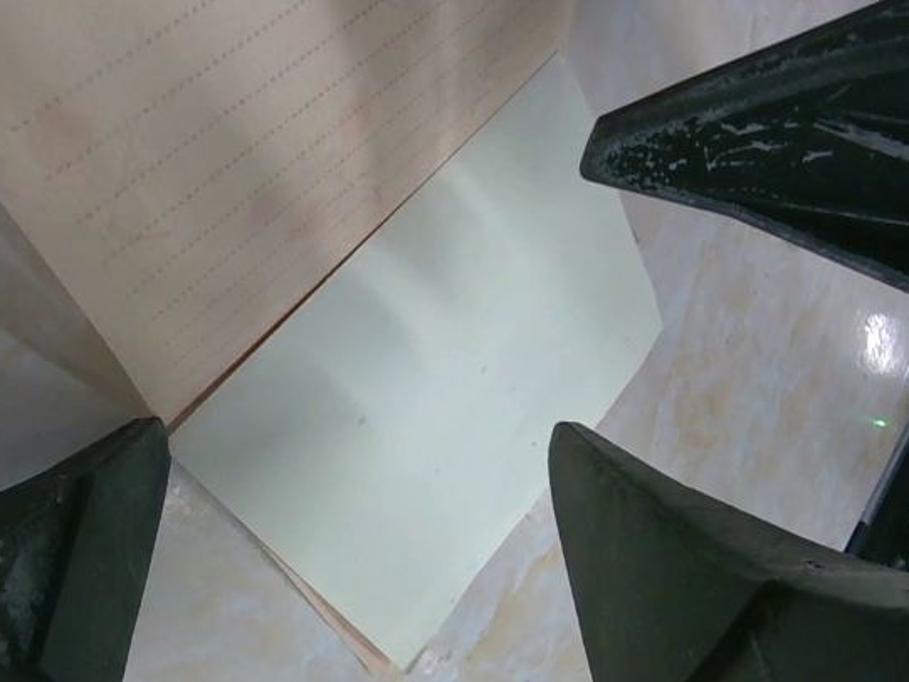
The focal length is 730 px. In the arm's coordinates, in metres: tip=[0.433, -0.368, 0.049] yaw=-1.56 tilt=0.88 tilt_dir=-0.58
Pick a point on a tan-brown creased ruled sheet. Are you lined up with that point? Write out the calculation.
Tan-brown creased ruled sheet: at (200, 103)
Going straight down, the gripper lands at: (286, 412)
Error right in the image ~ -0.020 m
Error up in the image ~ 0.068 m
Image right, in the arm's axes = (cos(yaw), sin(yaw)) = (cos(-1.56), sin(-1.56)) = (0.011, -1.000)
Image up, in the arm's axes = (-sin(yaw), cos(yaw)) = (1.000, 0.011)
Move = error right * image right + error up * image up = -0.020 * (0.011, -1.000) + 0.068 * (1.000, 0.011) = (0.068, 0.021) m
Goal = tip + move = (0.433, -0.368) + (0.068, 0.021) = (0.501, -0.347) m
Length of the move = sqrt(0.068**2 + 0.021**2) = 0.071 m
Lined up (within 0.02 m)? 0.071 >= 0.02, so no
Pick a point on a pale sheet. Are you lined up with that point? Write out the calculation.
Pale sheet: at (472, 338)
Going straight down, the gripper lands at: (286, 412)
Error right in the image ~ 0.060 m
Error up in the image ~ 0.012 m
Image right, in the arm's axes = (cos(yaw), sin(yaw)) = (cos(-1.56), sin(-1.56)) = (0.011, -1.000)
Image up, in the arm's axes = (-sin(yaw), cos(yaw)) = (1.000, 0.011)
Move = error right * image right + error up * image up = 0.060 * (0.011, -1.000) + 0.012 * (1.000, 0.011) = (0.013, -0.060) m
Goal = tip + move = (0.433, -0.368) + (0.013, -0.060) = (0.446, -0.428) m
Length of the move = sqrt(0.013**2 + (-0.060)**2) = 0.061 m
Lined up (within 0.02 m)? 0.061 >= 0.02, so no
